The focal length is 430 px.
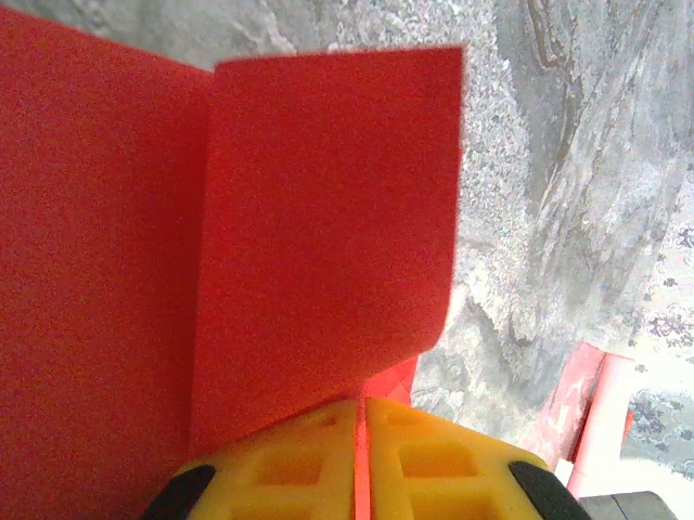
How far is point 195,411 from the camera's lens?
0.06 metres

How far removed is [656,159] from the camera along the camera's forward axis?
298mm

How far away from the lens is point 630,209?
0.895 ft

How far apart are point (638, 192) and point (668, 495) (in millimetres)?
445

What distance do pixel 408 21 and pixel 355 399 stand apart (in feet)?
0.24

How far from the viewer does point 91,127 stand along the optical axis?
0.145 ft

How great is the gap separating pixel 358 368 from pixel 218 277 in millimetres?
32

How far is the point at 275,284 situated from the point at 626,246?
0.31 metres

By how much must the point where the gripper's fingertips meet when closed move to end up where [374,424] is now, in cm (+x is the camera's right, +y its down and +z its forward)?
(0.3, -0.6, -1.7)

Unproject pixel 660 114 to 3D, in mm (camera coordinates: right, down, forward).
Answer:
(195, -92, 265)

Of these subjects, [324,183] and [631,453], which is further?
[631,453]

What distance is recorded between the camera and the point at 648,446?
0.52 metres

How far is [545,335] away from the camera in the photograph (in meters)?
0.20

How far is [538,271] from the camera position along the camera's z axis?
16.8 cm

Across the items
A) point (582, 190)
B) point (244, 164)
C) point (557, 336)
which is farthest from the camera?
point (557, 336)

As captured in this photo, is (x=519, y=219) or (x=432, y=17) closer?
(x=432, y=17)

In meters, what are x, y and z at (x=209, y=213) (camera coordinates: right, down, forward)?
(-0.019, -0.006, 0.057)

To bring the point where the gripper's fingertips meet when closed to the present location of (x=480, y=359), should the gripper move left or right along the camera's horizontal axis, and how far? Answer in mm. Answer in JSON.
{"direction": "right", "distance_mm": 43}

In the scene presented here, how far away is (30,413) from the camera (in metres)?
0.05

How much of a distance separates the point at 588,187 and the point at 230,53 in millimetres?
181

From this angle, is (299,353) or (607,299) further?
(607,299)

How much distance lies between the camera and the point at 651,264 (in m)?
0.43

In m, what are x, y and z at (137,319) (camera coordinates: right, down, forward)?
(-0.027, 0.007, 0.054)

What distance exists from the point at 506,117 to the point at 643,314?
55.5 cm

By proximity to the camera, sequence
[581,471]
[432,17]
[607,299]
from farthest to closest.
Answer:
[581,471] > [607,299] > [432,17]

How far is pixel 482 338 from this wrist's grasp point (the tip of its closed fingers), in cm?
6.7

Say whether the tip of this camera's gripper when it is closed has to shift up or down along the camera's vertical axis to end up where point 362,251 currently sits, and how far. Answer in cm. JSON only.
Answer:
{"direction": "up", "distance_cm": 3.6}
